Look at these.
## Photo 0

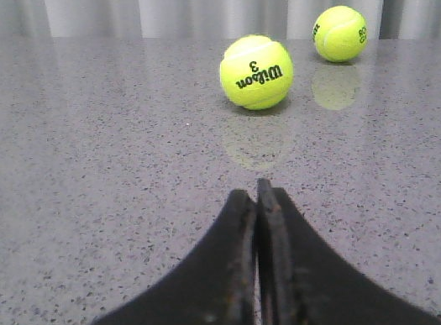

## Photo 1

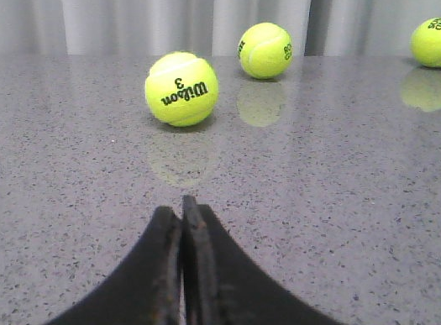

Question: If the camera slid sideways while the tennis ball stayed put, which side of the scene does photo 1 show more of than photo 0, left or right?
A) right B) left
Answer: A

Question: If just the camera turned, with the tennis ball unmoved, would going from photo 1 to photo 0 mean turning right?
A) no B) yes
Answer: A

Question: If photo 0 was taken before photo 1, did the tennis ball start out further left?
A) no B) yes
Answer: A

